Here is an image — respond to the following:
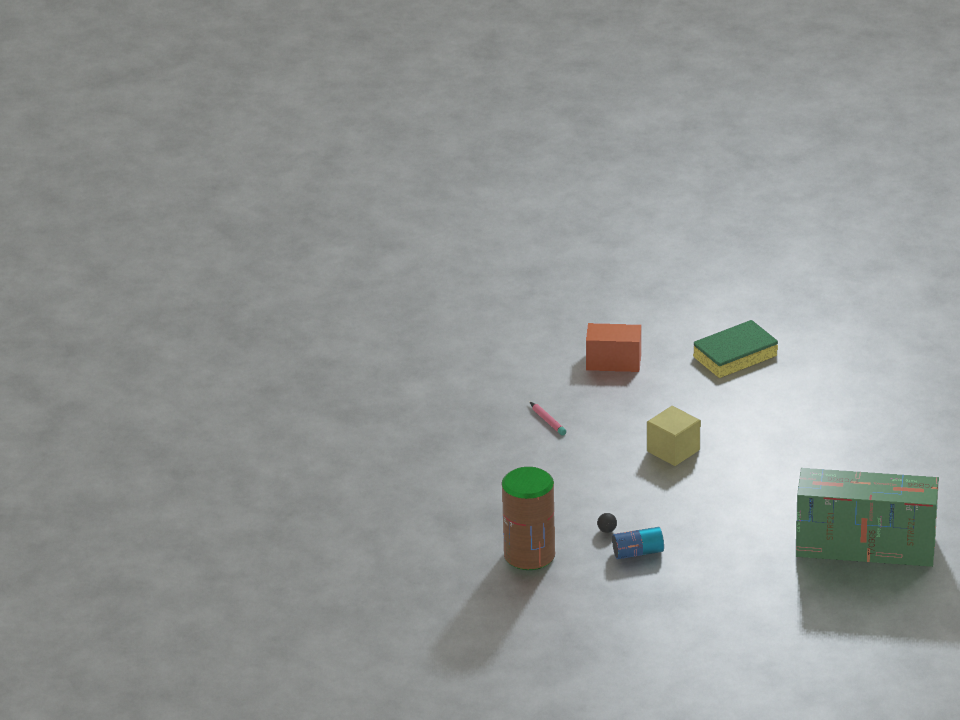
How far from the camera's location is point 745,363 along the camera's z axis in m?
4.99

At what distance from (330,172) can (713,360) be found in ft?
2.55

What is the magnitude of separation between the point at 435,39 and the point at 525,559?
138.8 cm

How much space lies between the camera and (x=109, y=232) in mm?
5328

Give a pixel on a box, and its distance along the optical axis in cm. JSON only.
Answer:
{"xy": [866, 517], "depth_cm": 459.0}

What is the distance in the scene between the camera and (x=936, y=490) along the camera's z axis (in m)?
4.59

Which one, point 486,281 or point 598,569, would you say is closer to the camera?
point 598,569

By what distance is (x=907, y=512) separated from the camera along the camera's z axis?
4576mm

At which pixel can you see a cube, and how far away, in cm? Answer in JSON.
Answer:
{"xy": [673, 435], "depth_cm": 478.4}

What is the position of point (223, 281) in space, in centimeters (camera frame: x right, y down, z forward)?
(-36.8, -11.3, 521.1)

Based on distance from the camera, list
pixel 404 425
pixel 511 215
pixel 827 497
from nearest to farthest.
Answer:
pixel 827 497 → pixel 404 425 → pixel 511 215

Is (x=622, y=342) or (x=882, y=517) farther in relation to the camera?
(x=622, y=342)

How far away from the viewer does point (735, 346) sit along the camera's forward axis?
4993 millimetres

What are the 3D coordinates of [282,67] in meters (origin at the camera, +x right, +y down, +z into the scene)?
(-0.311, -0.460, 5.713)

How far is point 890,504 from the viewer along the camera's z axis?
457.3 cm

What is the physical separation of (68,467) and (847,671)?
110.1 cm

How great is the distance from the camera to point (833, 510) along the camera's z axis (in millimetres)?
4592

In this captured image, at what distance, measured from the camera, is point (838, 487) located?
459.8 centimetres

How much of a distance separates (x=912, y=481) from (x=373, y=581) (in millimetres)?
696
